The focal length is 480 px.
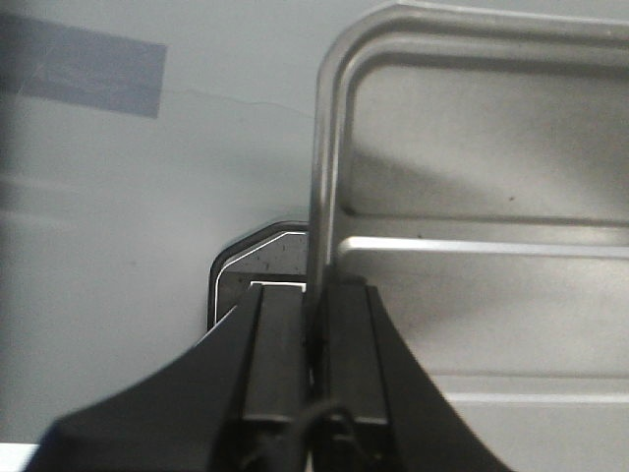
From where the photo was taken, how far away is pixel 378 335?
0.096 meters

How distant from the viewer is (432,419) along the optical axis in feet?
0.233

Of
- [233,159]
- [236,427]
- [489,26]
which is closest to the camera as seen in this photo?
[236,427]

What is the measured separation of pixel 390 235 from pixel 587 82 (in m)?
0.069

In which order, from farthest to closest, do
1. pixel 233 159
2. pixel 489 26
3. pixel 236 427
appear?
pixel 233 159
pixel 489 26
pixel 236 427

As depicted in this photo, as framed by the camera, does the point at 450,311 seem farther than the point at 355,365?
Yes

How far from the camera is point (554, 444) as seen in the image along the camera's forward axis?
0.561 feet

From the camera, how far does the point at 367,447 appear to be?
7.4 centimetres

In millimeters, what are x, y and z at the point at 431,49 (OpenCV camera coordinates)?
(33, -43, 127)

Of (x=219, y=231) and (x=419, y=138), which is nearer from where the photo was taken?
(x=419, y=138)

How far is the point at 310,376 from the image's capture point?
96 millimetres

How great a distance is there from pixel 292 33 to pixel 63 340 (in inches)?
29.81

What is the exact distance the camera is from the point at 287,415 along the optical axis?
80 millimetres

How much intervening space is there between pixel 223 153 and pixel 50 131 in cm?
34.5

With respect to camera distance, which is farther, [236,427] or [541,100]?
[541,100]

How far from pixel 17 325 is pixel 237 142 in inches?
22.29

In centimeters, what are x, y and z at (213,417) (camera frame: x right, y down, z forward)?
(-1.2, 2.7, 6.6)

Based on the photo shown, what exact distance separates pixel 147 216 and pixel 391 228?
0.848m

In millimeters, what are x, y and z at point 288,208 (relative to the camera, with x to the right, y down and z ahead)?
(-30, -10, 967)

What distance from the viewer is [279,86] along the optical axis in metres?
0.959

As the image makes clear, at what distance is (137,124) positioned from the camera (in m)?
0.933

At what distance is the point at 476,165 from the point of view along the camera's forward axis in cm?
13.3

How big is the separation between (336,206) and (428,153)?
0.095 feet
